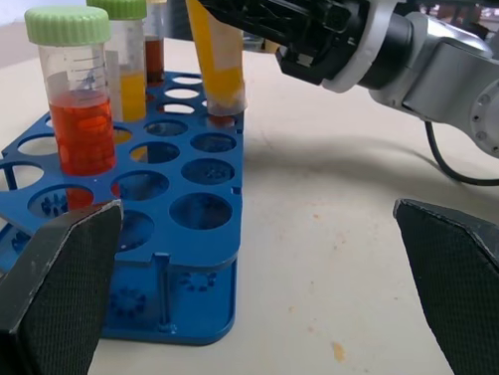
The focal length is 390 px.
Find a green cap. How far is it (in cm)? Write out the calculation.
Position in the image: (60, 26)
Endpoints: (26, 26), (108, 26)
Size in the image = 108 - 26 = 82 px
Physical size ~ 3.4 cm
Depth = focal length * physical size / size in the image = 390 * 3.4 / 82 = 16.2 cm
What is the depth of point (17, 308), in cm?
5.9
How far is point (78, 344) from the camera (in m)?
0.073
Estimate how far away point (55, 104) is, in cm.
18.3
